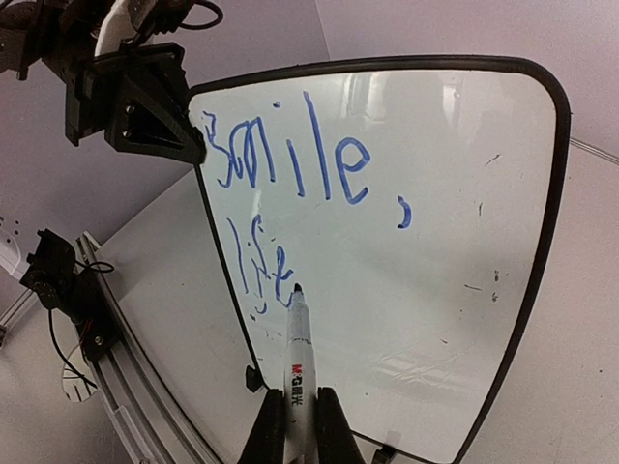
What distance is the surface at (439, 450) from the camera at? Report lengths in inches.
8.5in
the surface at (146, 111) vs the surface at (467, 193), which is further away
the surface at (146, 111)
depth of the surface at (298, 35)
Report lengths in inches.
28.8in
